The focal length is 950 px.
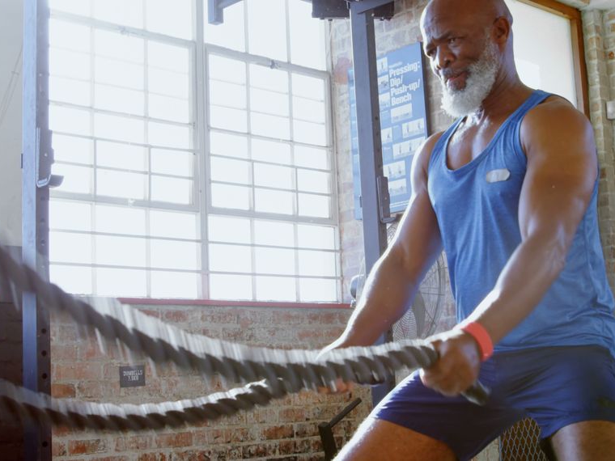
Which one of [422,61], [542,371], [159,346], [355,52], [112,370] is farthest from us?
[422,61]

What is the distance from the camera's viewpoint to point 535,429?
17.6ft

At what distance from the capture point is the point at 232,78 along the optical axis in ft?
22.6

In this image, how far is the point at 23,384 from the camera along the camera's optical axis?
3550mm

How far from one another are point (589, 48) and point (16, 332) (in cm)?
426

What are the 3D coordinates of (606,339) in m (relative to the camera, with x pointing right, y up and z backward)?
(0.57, -0.21, -1.81)

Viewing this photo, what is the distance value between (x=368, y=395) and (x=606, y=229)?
1.94m

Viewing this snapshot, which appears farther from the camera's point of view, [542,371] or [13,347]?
[13,347]

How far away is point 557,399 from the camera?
1778mm

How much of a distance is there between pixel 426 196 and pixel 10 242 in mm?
3303

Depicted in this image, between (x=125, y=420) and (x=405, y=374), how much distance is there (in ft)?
15.9

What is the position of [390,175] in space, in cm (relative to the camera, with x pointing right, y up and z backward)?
(55, 37, -634)

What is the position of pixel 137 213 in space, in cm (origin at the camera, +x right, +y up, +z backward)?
(-111, 11, -625)

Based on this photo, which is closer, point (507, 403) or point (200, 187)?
point (507, 403)

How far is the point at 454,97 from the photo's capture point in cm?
205

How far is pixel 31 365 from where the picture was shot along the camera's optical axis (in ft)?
10.8

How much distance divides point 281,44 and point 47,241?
427cm

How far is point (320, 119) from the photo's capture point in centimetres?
735

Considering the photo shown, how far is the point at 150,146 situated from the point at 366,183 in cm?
278

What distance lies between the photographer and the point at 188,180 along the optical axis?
6.53 metres

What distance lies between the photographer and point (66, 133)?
5981 mm

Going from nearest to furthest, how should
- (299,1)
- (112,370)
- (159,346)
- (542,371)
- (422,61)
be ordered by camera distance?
1. (159,346)
2. (542,371)
3. (112,370)
4. (422,61)
5. (299,1)

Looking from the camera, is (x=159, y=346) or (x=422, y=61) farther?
(x=422, y=61)
